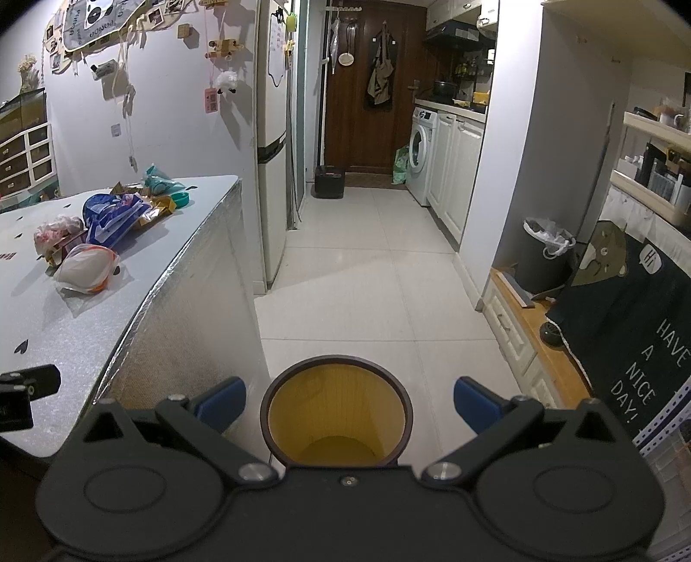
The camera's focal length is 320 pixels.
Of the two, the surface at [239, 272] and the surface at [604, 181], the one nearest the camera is the surface at [239, 272].
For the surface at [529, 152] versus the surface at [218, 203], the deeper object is the surface at [529, 152].
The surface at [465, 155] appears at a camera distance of 176 centimeters.
